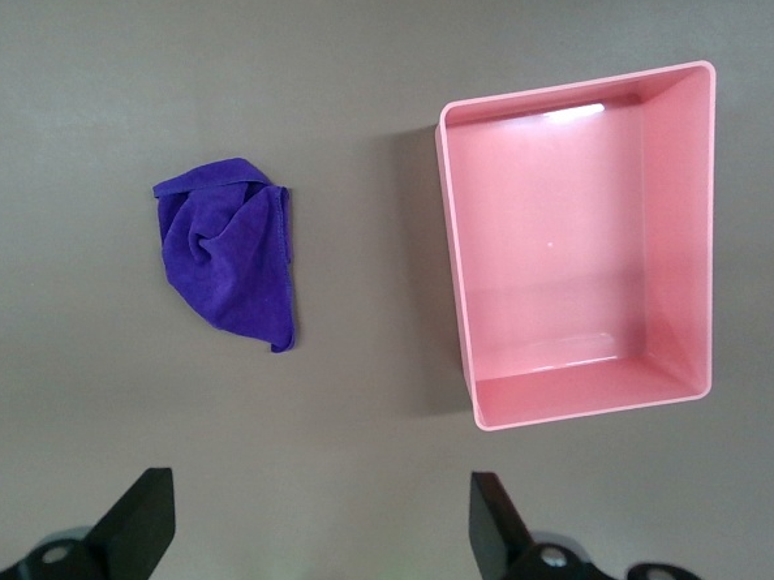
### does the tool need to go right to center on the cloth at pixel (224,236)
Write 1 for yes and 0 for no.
0

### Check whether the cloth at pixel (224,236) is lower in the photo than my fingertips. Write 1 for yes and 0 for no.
0

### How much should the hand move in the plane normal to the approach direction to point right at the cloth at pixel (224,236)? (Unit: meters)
0.125m left, 0.081m up

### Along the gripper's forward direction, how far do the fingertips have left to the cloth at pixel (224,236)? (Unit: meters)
~0.366m

